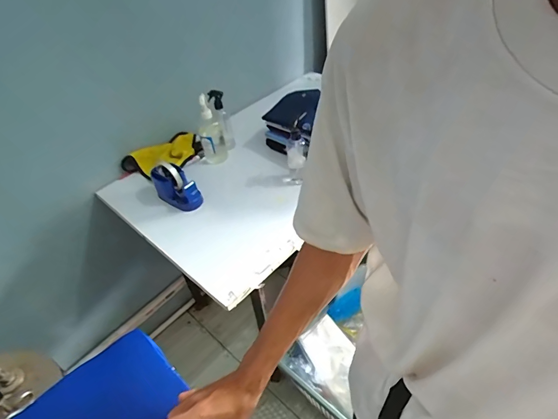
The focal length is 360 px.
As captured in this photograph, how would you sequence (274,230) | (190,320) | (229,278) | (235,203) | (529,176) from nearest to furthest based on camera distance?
(529,176), (229,278), (274,230), (235,203), (190,320)

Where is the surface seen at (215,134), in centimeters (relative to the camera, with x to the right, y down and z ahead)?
(-19.1, -22.3, 106.6)

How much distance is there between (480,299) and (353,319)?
1.103 metres

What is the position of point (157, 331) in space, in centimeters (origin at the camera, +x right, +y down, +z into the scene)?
(-51.5, 51.5, 150.6)

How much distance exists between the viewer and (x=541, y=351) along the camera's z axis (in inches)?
8.12

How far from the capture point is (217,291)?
0.750m

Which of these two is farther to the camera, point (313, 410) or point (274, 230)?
point (313, 410)

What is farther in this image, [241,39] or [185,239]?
[241,39]

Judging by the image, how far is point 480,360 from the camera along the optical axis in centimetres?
23.9

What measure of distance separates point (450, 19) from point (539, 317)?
0.170 m

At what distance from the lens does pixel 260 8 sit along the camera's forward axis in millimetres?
1112

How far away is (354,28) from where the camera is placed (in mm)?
237

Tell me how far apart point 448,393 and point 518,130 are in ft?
0.718

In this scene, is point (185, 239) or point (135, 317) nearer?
point (185, 239)

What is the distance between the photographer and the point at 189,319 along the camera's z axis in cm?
155.2

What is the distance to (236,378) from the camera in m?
0.478

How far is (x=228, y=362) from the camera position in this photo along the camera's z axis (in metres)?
1.456

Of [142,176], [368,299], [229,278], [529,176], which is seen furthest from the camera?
[142,176]

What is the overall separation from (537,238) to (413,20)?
5.39 inches

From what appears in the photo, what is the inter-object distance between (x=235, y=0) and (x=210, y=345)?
1.268 m

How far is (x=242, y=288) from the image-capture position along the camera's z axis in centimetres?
75.3

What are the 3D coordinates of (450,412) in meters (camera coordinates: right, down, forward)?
(0.142, 0.167, 0.294)

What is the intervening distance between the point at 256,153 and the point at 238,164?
0.092m
